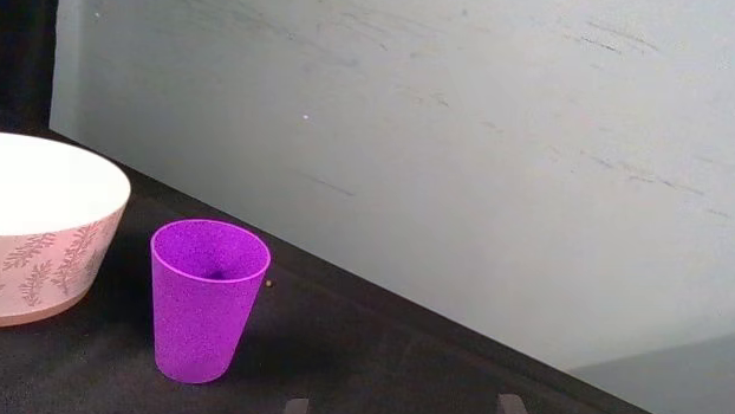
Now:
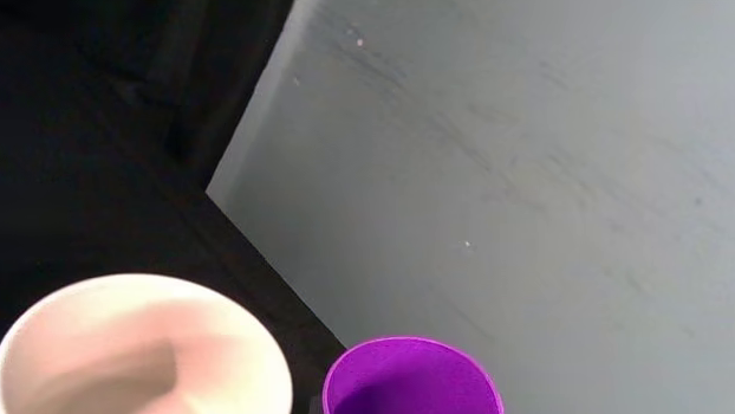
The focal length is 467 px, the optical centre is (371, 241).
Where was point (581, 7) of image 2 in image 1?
out of view
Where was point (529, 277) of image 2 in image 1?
[364, 127]
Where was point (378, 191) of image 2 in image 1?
[213, 97]
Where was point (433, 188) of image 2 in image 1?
[260, 77]
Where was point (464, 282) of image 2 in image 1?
[314, 152]
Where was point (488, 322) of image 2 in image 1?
[344, 180]
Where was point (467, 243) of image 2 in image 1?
[305, 116]
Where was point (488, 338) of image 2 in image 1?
[349, 194]
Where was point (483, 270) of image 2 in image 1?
[326, 135]
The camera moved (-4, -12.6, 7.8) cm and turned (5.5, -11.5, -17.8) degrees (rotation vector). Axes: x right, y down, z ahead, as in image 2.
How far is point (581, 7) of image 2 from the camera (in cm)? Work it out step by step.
Match in image 1: out of view, so can't triangulate
Depth by eye ≈ 54.5 cm
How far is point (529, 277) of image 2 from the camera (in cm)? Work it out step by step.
Match in image 1: (364, 127)
Lens distortion: small
Corrected for the turn = (364, 127) rotated by (-5.5, 11.5, 17.8) degrees = (485, 189)
Parallax in y = 189 - 277 = -88 px
Pixels from centre = 189 - 241 = -52 px
Depth = (focal length × move down - pixels from centre × move ahead) / parallax = (467 × (-12.6) - (-52) × 7.8) / (-88) = (-5884.2 - (-405.6)) / (-88) = -5478.6 / (-88) = 62.3 cm
